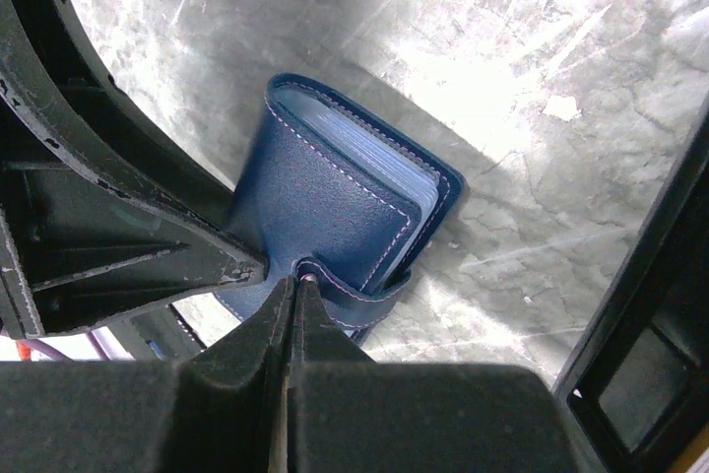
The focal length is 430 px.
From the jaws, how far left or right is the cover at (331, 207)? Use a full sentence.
The lateral offset of the cover at (331, 207) from the gripper fingertips is 0.5 inches right.
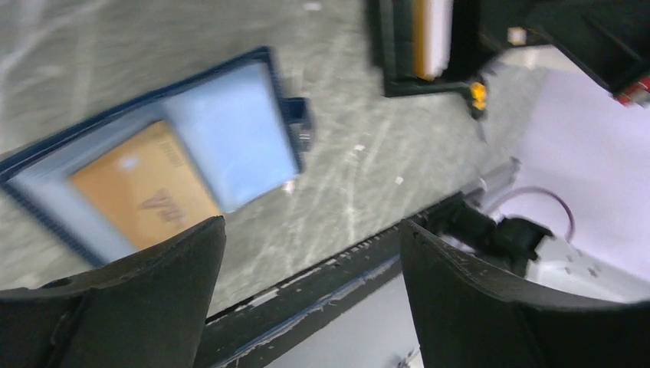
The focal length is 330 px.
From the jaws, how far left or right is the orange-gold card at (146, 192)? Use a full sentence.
The lateral offset of the orange-gold card at (146, 192) from the gripper fingertips is 3.7 inches left.
